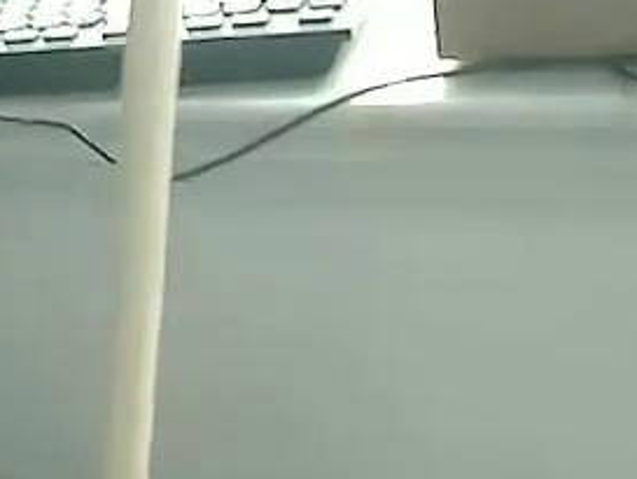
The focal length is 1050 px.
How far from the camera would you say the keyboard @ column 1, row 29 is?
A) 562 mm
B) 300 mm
A
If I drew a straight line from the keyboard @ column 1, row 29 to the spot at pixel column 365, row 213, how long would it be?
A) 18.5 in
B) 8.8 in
B
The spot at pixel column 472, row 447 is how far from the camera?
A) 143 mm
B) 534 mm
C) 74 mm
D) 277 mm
B
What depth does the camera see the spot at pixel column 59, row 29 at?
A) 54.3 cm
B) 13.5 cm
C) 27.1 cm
A
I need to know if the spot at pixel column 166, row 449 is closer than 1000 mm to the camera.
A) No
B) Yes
B
